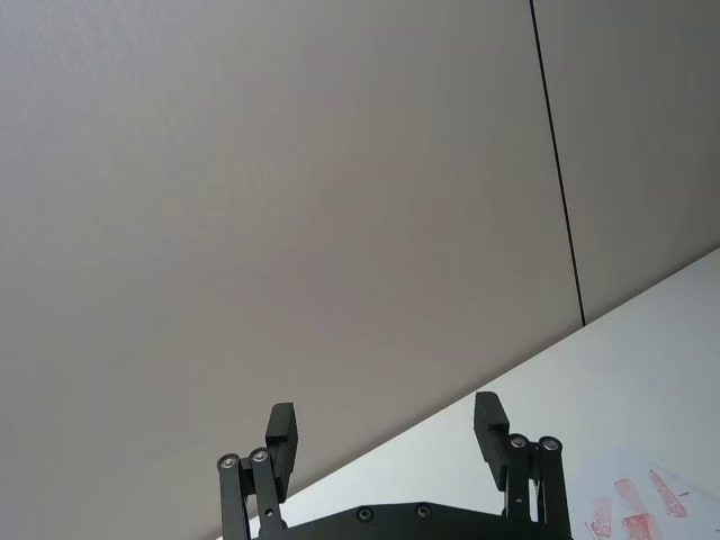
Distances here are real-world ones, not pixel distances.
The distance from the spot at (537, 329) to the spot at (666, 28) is 0.43 m.
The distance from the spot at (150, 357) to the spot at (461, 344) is 0.32 m.
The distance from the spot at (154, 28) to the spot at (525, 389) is 0.43 m.
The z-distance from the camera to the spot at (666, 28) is 0.57 m.
